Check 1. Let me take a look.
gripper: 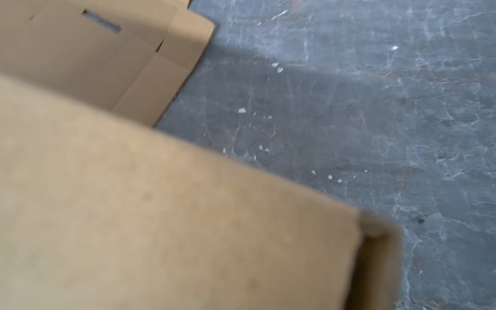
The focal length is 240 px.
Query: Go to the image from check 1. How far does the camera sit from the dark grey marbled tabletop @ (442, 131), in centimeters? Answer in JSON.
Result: {"result_cm": 19.2}
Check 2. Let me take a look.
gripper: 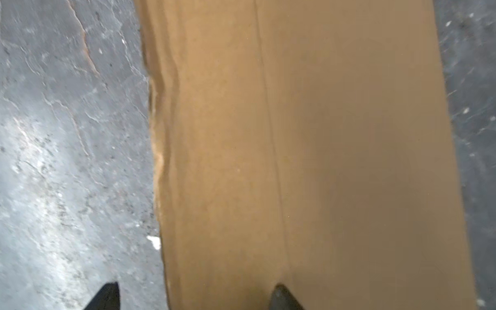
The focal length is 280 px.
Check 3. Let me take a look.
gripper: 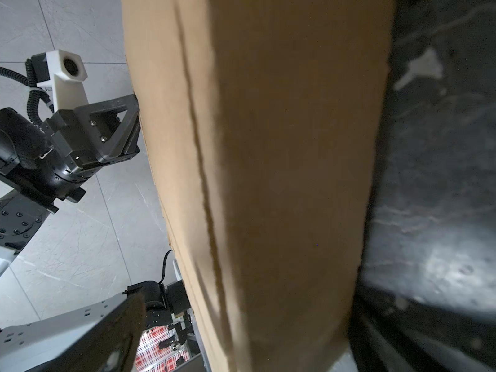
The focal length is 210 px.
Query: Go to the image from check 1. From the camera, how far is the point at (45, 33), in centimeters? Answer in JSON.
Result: {"result_cm": 27.1}
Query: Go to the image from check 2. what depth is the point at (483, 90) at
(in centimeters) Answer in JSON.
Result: {"result_cm": 28.8}
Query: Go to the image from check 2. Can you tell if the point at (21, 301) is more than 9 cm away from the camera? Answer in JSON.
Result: {"result": true}
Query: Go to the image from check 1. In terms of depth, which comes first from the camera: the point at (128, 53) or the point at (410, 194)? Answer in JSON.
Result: {"result": "point at (410, 194)"}
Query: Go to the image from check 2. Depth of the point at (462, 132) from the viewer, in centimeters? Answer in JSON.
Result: {"result_cm": 28.2}
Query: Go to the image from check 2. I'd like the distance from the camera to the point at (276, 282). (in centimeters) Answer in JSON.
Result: {"result_cm": 11.8}
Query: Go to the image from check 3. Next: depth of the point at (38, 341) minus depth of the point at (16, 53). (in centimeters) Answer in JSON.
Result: {"result_cm": -11.0}
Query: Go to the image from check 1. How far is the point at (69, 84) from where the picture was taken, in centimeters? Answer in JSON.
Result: {"result_cm": 24.5}
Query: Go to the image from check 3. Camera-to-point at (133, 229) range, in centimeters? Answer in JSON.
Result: {"result_cm": 69.5}
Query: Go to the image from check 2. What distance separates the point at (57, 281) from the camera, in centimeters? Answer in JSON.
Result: {"result_cm": 18.5}
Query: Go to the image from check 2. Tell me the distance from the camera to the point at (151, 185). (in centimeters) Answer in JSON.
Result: {"result_cm": 20.3}
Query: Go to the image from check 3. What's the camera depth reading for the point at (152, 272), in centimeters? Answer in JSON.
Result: {"result_cm": 77.6}
